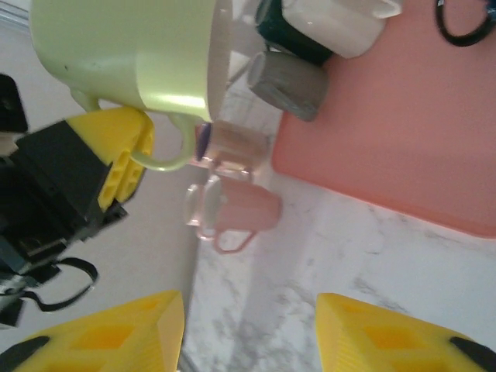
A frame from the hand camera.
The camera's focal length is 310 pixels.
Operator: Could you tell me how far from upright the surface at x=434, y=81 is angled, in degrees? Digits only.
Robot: 90
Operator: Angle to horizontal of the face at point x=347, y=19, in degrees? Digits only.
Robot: 89
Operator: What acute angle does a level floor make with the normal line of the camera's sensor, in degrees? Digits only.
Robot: 26
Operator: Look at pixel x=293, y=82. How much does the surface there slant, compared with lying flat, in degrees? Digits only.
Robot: 85
